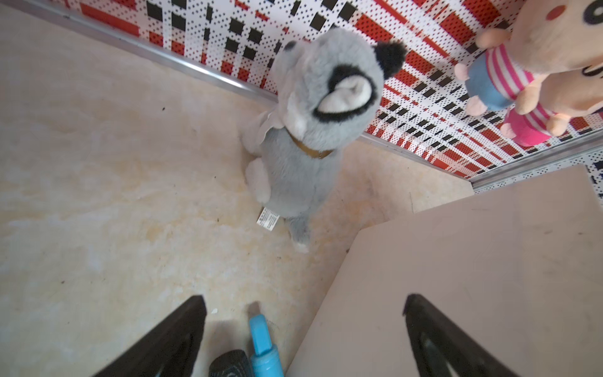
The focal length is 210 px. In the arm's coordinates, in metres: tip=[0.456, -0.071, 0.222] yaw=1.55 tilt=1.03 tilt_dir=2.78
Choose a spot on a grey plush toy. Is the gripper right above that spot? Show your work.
Grey plush toy: at (329, 73)
Where the gripper would land: (220, 304)
Error right in the image ≈ 0.023 m
Error up in the image ≈ 0.161 m
Image right, in the arm's axes = (cos(yaw), sin(yaw)) = (cos(1.55), sin(1.55)) = (0.021, 1.000)
Image up, in the arm's axes = (-sin(yaw), cos(yaw)) = (-1.000, 0.021)
Move = error right × image right + error up × image up = 0.023 × (0.021, 1.000) + 0.161 × (-1.000, 0.021) = (-0.161, 0.026) m
Goal = tip + move = (0.456, -0.071) + (-0.161, 0.026) = (0.295, -0.045) m
Distance to move = √((-0.161)² + 0.026²) = 0.163 m
Lined up (within 0.02 m)? 0.163 ≥ 0.02, so no
